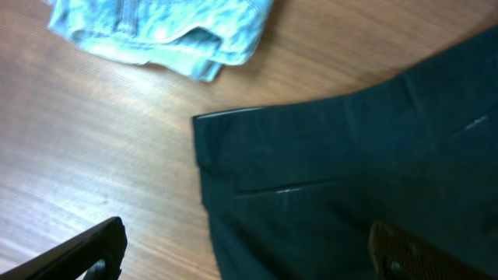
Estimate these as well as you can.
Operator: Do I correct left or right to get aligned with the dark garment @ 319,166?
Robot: right
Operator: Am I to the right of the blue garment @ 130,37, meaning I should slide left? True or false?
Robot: true
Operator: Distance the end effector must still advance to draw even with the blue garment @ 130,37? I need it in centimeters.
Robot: 17.4
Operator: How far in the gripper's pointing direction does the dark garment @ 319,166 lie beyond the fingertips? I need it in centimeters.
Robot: 18.3
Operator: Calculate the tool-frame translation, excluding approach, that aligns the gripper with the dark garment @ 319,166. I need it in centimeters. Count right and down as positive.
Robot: [8.3, 8.7]
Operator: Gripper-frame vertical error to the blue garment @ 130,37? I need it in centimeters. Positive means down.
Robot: -5.6
